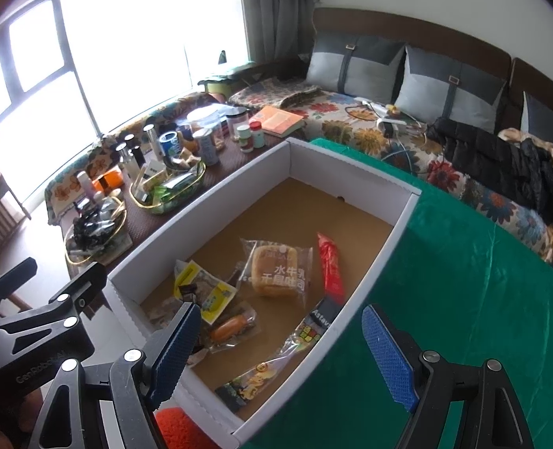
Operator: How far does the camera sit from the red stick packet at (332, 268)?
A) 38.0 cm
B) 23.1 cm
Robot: A
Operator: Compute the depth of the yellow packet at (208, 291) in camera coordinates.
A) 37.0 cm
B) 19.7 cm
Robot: A
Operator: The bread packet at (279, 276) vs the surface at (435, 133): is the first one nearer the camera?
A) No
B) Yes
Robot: B
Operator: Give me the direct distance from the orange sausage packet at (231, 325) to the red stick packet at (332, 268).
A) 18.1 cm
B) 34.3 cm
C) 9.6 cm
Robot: A
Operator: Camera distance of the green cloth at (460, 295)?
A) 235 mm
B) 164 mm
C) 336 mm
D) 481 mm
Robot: C
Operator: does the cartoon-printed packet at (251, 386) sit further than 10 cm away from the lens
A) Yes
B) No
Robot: A
